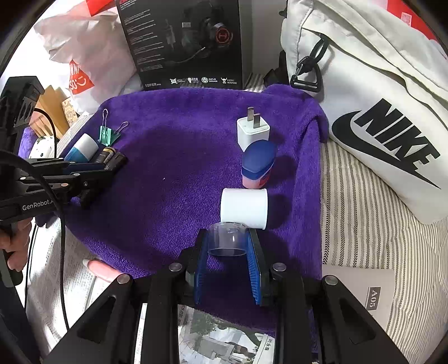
Tell me the coordinates of the white roll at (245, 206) in the camera's frame of reference, where the axes are x right, y down, z forward, in metres. (0.011, 0.010, 0.110)
